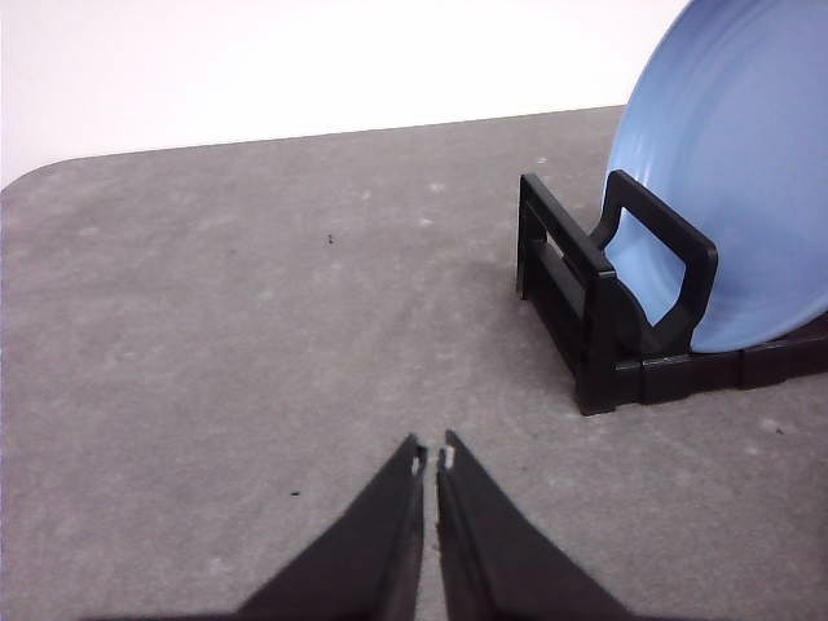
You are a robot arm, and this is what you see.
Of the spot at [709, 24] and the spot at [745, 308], the spot at [745, 308] is lower.
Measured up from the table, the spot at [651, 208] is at 0.074 m.
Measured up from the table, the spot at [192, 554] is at 0.000 m.
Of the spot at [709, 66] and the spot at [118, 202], the spot at [709, 66] is higher.
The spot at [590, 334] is 0.044 m above the table.
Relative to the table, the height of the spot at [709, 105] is 0.106 m.
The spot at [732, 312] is 0.036 m above the table.
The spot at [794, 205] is 0.084 m above the table.
